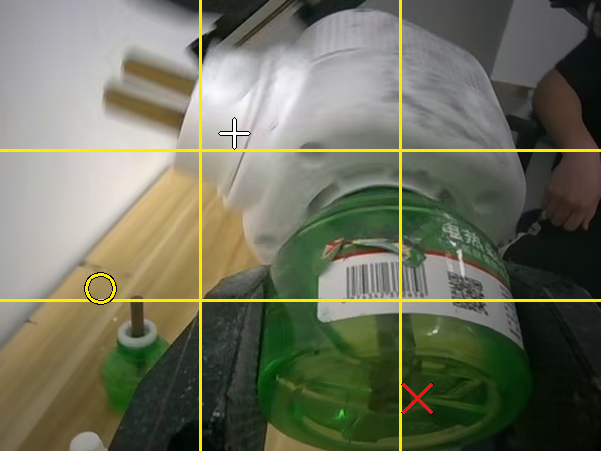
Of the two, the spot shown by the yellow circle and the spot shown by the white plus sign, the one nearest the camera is the spot shown by the white plus sign.
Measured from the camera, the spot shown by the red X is 7.1 centimetres away.
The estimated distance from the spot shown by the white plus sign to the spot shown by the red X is 5.6 centimetres.
